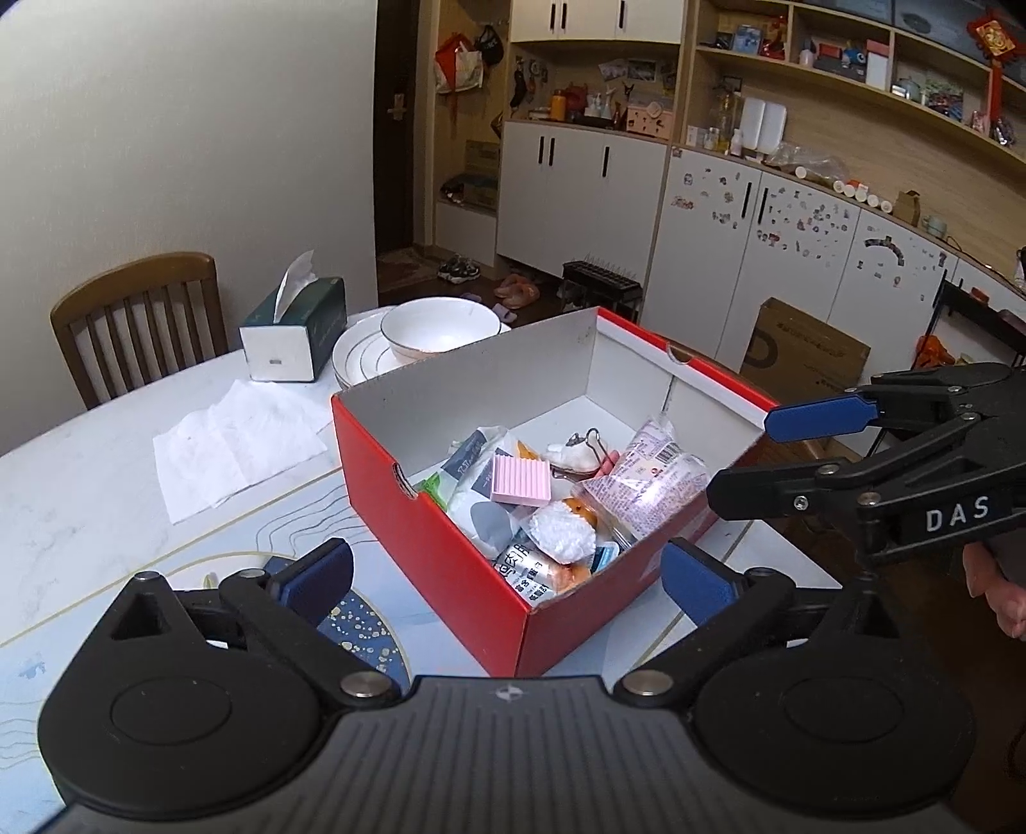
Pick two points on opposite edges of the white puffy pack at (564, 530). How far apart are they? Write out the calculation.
Real size ≈ 4.8 cm
Endpoints: (545, 506), (589, 559)
Apparent size = sqrt((589 - 545)^2 + (559 - 506)^2) = 69 px
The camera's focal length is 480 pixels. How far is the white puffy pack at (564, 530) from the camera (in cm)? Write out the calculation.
Depth = focal length * real size / apparent size = 480 * 4.8 / 69 = 33.4 cm
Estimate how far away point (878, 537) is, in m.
0.10
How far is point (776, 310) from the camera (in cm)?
151.5
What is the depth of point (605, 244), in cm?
208.7
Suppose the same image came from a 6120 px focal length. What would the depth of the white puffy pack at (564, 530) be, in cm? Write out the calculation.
Depth = focal length * real size / apparent size = 6120 * 4.8 / 69 = 425.7 cm
